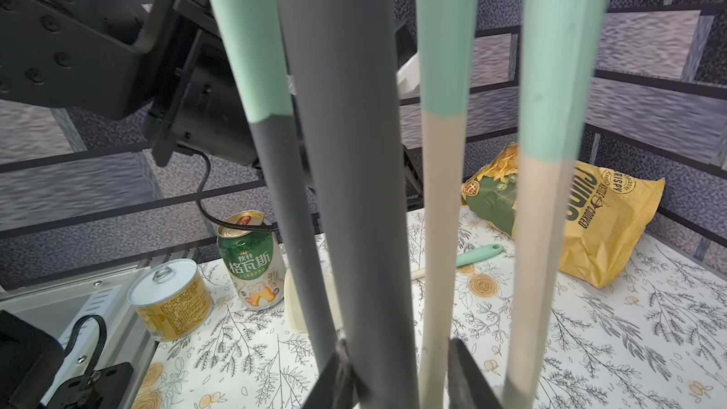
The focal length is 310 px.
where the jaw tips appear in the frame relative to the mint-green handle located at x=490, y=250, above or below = below
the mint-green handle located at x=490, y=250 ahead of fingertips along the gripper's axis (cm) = 30.9
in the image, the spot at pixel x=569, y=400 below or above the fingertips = below
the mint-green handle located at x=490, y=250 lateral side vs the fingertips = right
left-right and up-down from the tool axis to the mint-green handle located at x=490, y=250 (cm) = right 14.0 / down 20.5
